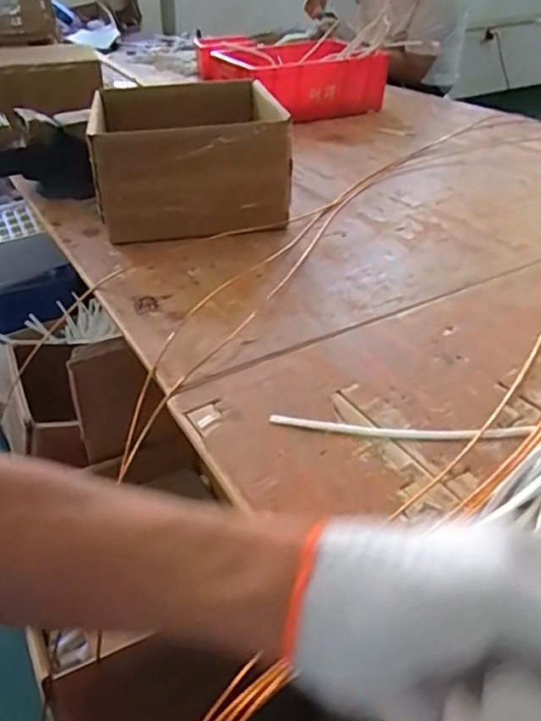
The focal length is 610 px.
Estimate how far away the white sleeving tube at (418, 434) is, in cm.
60.6
